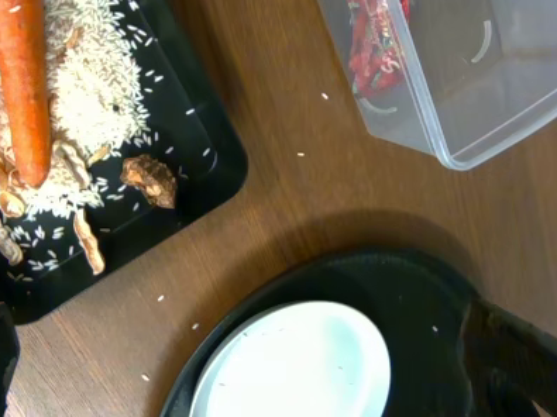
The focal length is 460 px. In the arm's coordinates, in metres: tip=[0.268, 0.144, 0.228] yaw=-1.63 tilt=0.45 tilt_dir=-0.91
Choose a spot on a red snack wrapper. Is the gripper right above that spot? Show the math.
Red snack wrapper: pixel (374, 62)
Going straight down, the gripper lands at: (122, 159)
Offset right in the image: about 0.164 m
Offset up in the image: about 0.067 m
Image right, in the arm's axes = (cos(yaw), sin(yaw)) = (cos(-1.63), sin(-1.63)) = (-0.059, -0.998)
Image up, in the arm's axes = (-sin(yaw), cos(yaw)) = (0.998, -0.059)
Move = offset right * image right + offset up * image up = 0.164 * (-0.059, -0.998) + 0.067 * (0.998, -0.059) = (0.057, -0.168) m
Goal = tip + move = (0.268, 0.144) + (0.057, -0.168) = (0.325, -0.024) m
Distance to move = sqrt(0.057^2 + (-0.168)^2) = 0.177 m
Lined up (within 0.02 m)? 0.177 >= 0.02, so no
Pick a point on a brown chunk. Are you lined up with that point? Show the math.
Brown chunk: pixel (148, 176)
Going straight down, the gripper lands at: (122, 159)
Offset right in the image: about 0.016 m
Offset up in the image: about -0.010 m
Image right, in the arm's axes = (cos(yaw), sin(yaw)) = (cos(-1.63), sin(-1.63)) = (-0.059, -0.998)
Image up, in the arm's axes = (-sin(yaw), cos(yaw)) = (0.998, -0.059)
Move = offset right * image right + offset up * image up = 0.016 * (-0.059, -0.998) + (-0.010) * (0.998, -0.059) = (-0.011, -0.015) m
Goal = tip + move = (0.268, 0.144) + (-0.011, -0.015) = (0.257, 0.129) m
Distance to move = sqrt((-0.011)^2 + (-0.015)^2) = 0.019 m
Lined up (within 0.02 m)? 0.019 < 0.02, so yes
